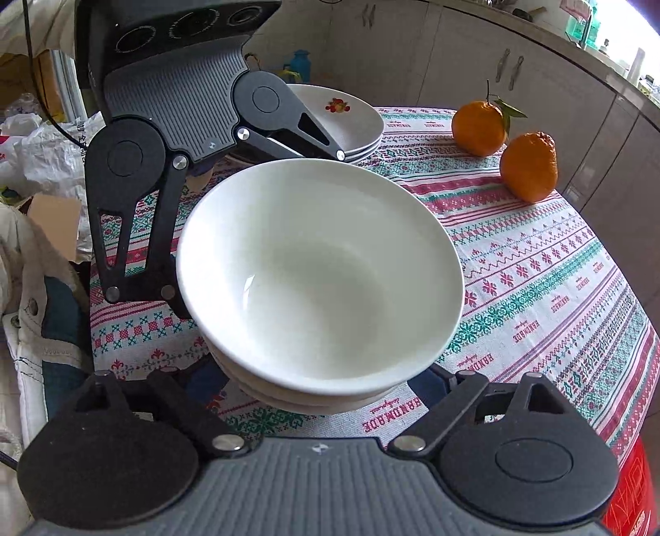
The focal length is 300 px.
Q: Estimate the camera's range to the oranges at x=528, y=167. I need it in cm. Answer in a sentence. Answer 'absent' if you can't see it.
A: I'd say 28.4 centimetres.
